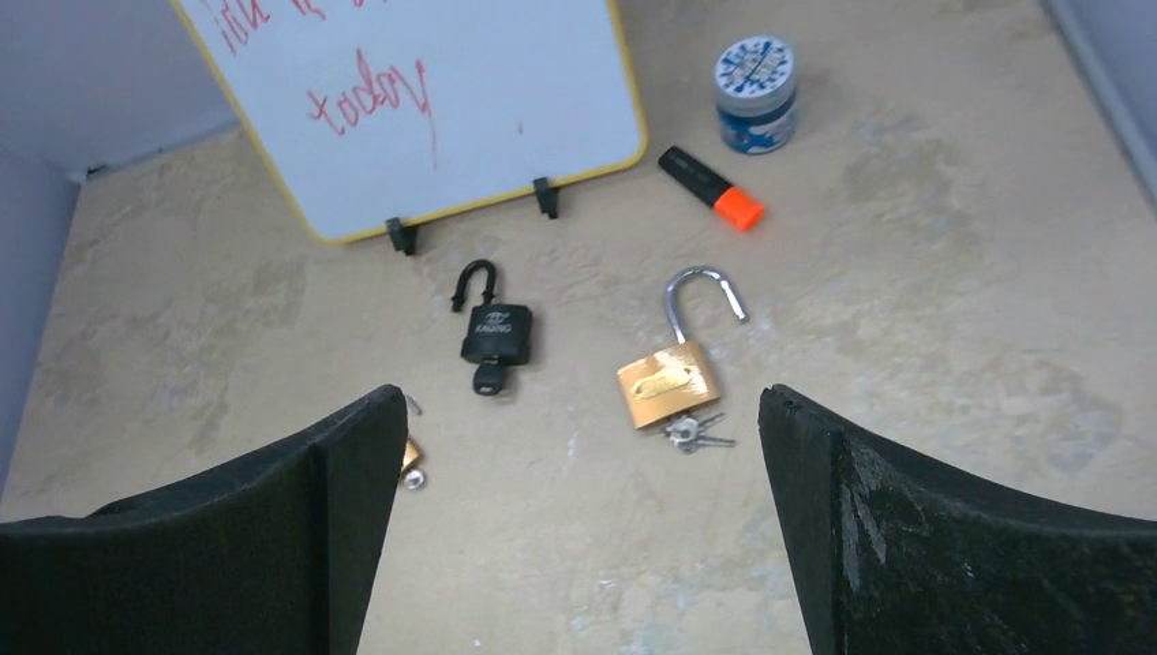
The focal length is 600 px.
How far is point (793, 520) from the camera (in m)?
0.127
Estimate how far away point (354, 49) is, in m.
0.484
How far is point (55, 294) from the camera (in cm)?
73.8
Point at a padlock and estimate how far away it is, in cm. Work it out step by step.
Position in the image: (495, 344)
Edges: (469, 331), (531, 318)
Apparent size = sqrt((531 - 469)**2 + (331 - 318)**2) = 63 px
Real size ~ 5.5 cm
Depth = focal length * real size / apparent size = 600 * 5.5 / 63 = 52.4 cm
